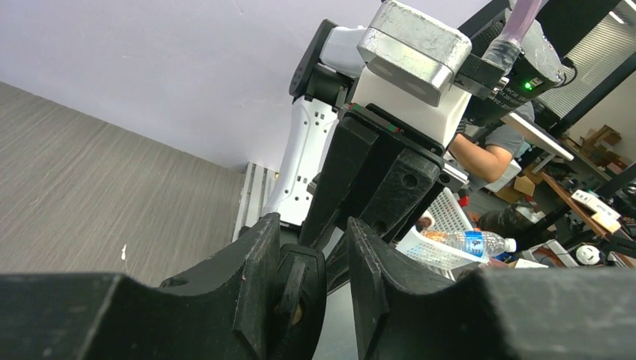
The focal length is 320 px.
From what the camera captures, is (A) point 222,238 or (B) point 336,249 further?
(A) point 222,238

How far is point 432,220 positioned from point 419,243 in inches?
8.32

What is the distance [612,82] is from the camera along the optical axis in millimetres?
3769

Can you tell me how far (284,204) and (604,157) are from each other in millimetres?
6723

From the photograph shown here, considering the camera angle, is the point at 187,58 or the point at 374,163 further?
the point at 187,58

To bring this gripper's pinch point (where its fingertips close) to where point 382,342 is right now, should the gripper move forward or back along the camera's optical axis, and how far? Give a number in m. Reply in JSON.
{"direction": "back", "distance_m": 0.078}

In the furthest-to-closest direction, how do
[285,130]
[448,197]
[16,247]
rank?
1. [448,197]
2. [285,130]
3. [16,247]

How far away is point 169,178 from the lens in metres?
0.627

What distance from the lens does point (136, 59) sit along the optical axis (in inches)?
24.12

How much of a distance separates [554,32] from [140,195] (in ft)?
2.910

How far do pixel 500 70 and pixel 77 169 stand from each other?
24.81 inches

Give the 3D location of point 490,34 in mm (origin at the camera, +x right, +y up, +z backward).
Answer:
(103, 87, -192)

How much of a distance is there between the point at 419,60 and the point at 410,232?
2.123 ft

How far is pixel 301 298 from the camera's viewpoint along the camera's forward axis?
0.450 ft

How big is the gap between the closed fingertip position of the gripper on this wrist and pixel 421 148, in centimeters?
6.9

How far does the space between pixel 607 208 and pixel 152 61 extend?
2.816 metres

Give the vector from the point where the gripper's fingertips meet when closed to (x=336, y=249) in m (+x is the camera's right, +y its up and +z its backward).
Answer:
(0.014, -0.021, -0.037)

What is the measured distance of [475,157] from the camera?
1.256 m

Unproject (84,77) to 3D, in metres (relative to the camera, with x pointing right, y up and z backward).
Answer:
(-0.457, 0.201, -0.626)

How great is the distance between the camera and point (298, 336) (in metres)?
0.132

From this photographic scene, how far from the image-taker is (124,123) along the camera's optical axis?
670mm

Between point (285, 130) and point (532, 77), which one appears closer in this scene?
point (532, 77)

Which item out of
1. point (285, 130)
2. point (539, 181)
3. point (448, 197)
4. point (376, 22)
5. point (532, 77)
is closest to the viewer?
point (376, 22)

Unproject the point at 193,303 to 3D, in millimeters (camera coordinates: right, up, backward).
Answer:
(-19, -19, -49)

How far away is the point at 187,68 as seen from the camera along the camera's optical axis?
628 mm

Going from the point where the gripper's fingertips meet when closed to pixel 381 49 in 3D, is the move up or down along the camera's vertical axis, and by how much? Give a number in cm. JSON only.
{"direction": "up", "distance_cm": 7.2}

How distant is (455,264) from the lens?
2.650ft
